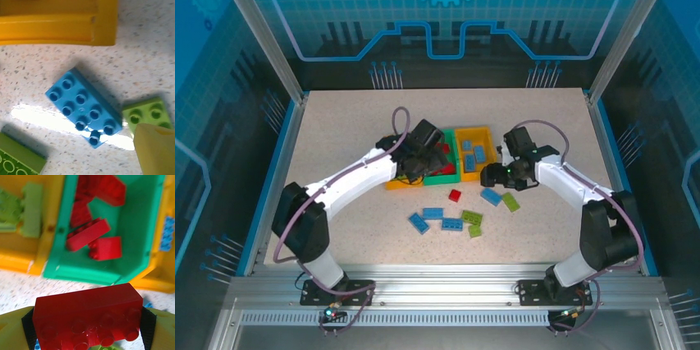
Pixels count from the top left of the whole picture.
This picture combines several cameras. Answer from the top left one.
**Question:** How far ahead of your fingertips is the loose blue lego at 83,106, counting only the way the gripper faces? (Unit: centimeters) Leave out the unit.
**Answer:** 5.2

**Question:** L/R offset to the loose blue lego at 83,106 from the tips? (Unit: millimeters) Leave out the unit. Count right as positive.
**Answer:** +16

